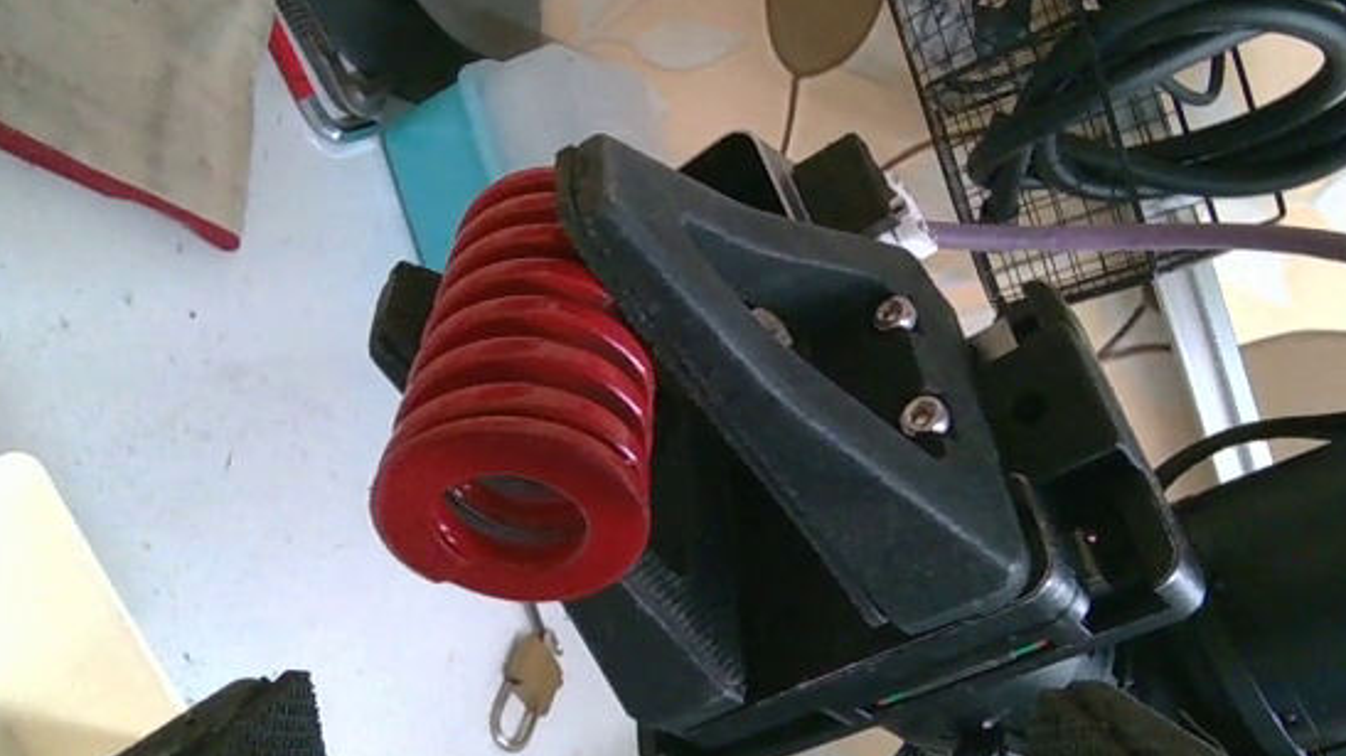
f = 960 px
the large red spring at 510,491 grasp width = 2.8 centimeters
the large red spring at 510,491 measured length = 3.9 centimeters
